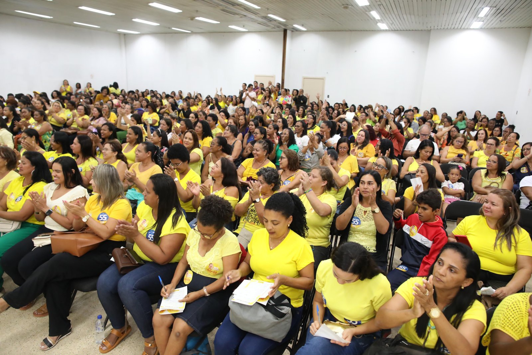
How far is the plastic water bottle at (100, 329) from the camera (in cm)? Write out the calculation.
Edge pixels: (99, 314), (99, 344)
True size ≈ 24.4 cm
Size in pixels = 344 − 314 = 30 px
Focal length ≈ 320 px
Depth = focal length × true size / size in pixels = 320 × 24.4 / 30 = 260.3 cm
